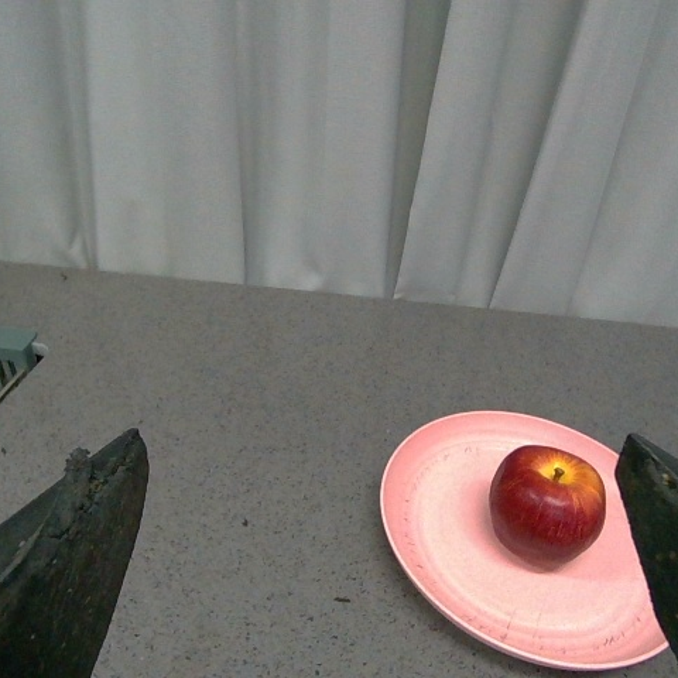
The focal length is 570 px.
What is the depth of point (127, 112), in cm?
65.3
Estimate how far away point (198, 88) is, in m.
0.630
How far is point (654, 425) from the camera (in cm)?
56.2
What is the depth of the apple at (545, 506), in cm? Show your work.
Real size: about 8.2 cm
Edge pixels: (520, 558), (572, 454)
Apparent size = sqrt((572 - 520)^2 + (558 - 454)^2) = 116 px
Depth = focal length * real size / apparent size = 570 * 8.2 / 116 = 40.3 cm
